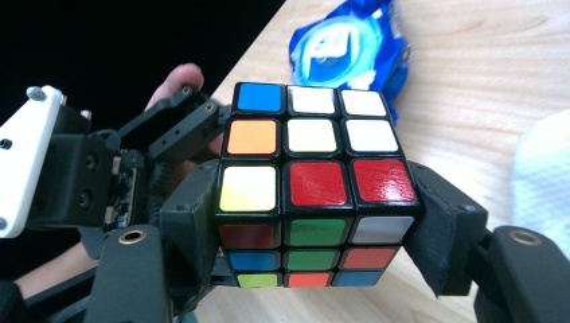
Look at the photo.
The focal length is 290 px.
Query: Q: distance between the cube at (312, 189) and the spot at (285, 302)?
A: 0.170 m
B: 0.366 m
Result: A
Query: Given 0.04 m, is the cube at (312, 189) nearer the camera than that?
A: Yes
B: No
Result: B
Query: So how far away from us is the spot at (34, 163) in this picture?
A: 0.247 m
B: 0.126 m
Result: B
